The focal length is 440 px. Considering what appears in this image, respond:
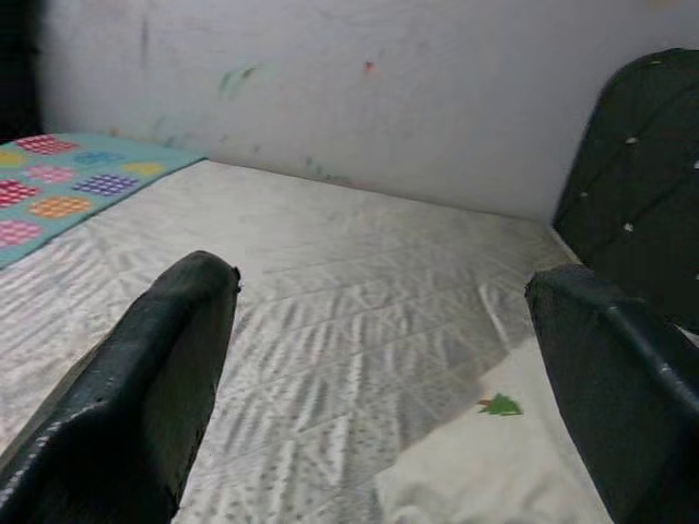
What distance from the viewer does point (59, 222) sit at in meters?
0.996

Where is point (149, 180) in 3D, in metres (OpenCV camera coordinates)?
(-0.584, -0.219, 1.288)

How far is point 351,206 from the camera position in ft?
4.489

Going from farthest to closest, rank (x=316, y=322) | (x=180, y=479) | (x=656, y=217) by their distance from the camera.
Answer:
(x=656, y=217)
(x=316, y=322)
(x=180, y=479)

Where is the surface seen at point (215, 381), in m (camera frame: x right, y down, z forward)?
(-0.027, 0.025, 0.090)

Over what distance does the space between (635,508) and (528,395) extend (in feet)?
1.592

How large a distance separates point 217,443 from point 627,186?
1.079m

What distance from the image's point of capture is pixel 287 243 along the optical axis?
1.072m

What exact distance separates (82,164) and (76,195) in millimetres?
236

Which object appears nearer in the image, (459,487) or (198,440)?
(198,440)

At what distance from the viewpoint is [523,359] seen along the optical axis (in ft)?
1.921

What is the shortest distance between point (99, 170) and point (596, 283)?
1.455m

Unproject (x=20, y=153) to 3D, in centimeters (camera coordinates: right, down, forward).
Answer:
(-95.5, -29.8, 128.8)

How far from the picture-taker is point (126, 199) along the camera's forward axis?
1.160m

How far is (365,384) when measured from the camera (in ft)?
2.257

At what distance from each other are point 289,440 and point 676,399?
1.866 feet

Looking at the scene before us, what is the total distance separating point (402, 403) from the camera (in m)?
0.666

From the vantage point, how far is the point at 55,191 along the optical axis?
1.123 meters

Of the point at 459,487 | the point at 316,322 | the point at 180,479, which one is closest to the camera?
the point at 180,479

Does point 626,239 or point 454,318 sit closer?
point 454,318

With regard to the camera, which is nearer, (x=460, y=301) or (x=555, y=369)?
(x=555, y=369)

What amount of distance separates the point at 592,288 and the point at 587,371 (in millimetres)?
15

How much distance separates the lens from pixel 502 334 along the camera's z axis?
0.881m
